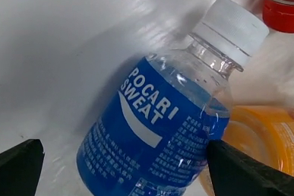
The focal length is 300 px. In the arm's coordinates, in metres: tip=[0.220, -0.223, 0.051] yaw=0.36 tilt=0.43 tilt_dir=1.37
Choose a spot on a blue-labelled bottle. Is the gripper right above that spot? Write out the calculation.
Blue-labelled bottle: pixel (152, 139)
Going straight down, the gripper lands at: (123, 145)
Gap right in the image ≈ 0.010 m
Gap up in the image ≈ 0.012 m
Image right, in the arm's axes = (cos(yaw), sin(yaw)) = (cos(0.36), sin(0.36)) = (0.936, 0.352)
Image up, in the arm's axes = (-sin(yaw), cos(yaw)) = (-0.352, 0.936)
Move = gap right × image right + gap up × image up = 0.010 × (0.936, 0.352) + 0.012 × (-0.352, 0.936) = (0.005, 0.015) m
Goal = tip + move = (0.220, -0.223) + (0.005, 0.015) = (0.225, -0.208) m
Length of the move = √(0.005² + 0.015²) = 0.016 m
Lined up (within 0.02 m)? 0.016 < 0.02, so yes
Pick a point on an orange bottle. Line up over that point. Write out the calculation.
Orange bottle: pixel (285, 150)
Going straight down, the gripper lands at: (123, 145)
Gap right in the image ≈ 0.078 m
Gap up in the image ≈ -0.003 m
Image right, in the arm's axes = (cos(yaw), sin(yaw)) = (cos(0.36), sin(0.36)) = (0.936, 0.352)
Image up, in the arm's axes = (-sin(yaw), cos(yaw)) = (-0.352, 0.936)
Move = gap right × image right + gap up × image up = 0.078 × (0.936, 0.352) + (-0.003) × (-0.352, 0.936) = (0.074, 0.025) m
Goal = tip + move = (0.220, -0.223) + (0.074, 0.025) = (0.294, -0.198) m
Length of the move = √(0.074² + 0.025²) = 0.078 m
Lined up before the move (within 0.02 m)? 0.078 ≥ 0.02, so no
